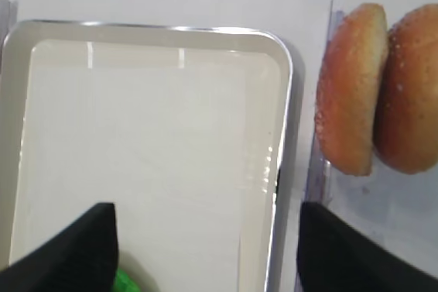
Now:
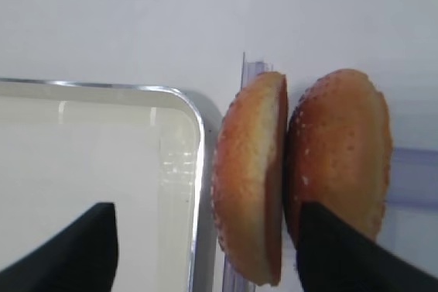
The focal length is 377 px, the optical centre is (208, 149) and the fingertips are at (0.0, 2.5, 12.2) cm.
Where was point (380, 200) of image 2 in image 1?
out of view
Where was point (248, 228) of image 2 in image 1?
[360, 114]
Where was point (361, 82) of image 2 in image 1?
out of view
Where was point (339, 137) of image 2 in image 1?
[432, 49]
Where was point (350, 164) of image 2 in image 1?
out of view
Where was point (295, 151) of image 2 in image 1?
[389, 68]
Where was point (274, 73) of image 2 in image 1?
[374, 3]
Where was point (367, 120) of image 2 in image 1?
out of view
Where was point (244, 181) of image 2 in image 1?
[361, 75]
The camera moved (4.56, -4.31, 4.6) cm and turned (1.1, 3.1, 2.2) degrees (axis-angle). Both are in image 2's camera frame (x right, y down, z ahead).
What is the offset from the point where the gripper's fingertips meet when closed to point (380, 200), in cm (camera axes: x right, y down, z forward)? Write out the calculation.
Same point in image 1: out of view, so can't triangulate
Estimated depth: about 13.6 cm
Right of the camera = (x - centre x) * depth / focal length = (380 - 208) * 13.6 / 377 = 6.2 cm
Down from the camera = (y - centre y) * depth / focal length = (200 - 149) * 13.6 / 377 = 1.8 cm
Offset = (right, down, depth) - fingertips = (6.2, 1.8, 13.6) - (0.0, 2.5, 12.2) = (6.2, -0.7, 1.4) cm
Would closing now pinch that exact spot? no
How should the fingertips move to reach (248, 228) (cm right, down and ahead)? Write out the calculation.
Same point in image 1: (360, 114)
Lens distortion: small
With the camera's turn undone = (360, 114) rotated by (-1.1, -3.1, -2.2) degrees = (335, 117)
Shift in y = 117 - 228 = -111 px
Pixels from centre = 117 - 149 = -32 px
Depth = (focal length * move down - pixels from centre * move ahead) / shift = (377 * (-4.31) - (-32) * 4.6) / (-111) = (-1624.87 - (-147.2)) / (-111) = -1477.67 / (-111) = 13.3 cm
Right of the camera = (x - centre x) * depth / focal length = (248 - 208) * 13.3 / 377 = 1.4 cm
Down from the camera = (y - centre y) * depth / focal length = (228 - 149) * 13.3 / 377 = 2.8 cm
Offset = (right, down, depth) - fingertips = (1.4, 2.8, 13.3) - (0.0, 2.5, 12.2) = (1.4, 0.3, 1.1) cm
Would closing now pinch that exact spot? maybe
